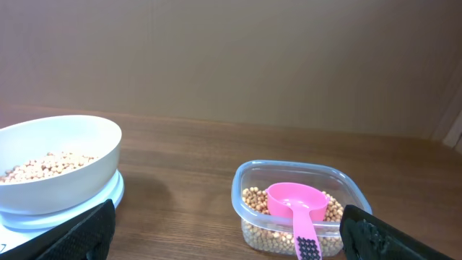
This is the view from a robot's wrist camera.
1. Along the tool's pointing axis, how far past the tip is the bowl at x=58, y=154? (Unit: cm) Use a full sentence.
Along the gripper's pointing direction, the bowl at x=58, y=154 lies ahead of the fingertips by 22.4 centimeters.
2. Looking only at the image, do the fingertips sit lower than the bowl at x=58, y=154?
Yes.
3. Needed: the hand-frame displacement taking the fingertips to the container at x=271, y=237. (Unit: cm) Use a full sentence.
The hand-frame displacement from the fingertips to the container at x=271, y=237 is 4.7 centimeters to the right, 14.7 centimeters down and 11.6 centimeters forward.
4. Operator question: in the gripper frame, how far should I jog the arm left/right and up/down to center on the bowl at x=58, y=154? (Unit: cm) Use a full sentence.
To center the bowl at x=58, y=154 on the tool axis, the gripper moves 25.3 centimeters to the left and 10.6 centimeters down.
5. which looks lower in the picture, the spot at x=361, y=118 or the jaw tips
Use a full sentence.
The jaw tips are lower in the picture.
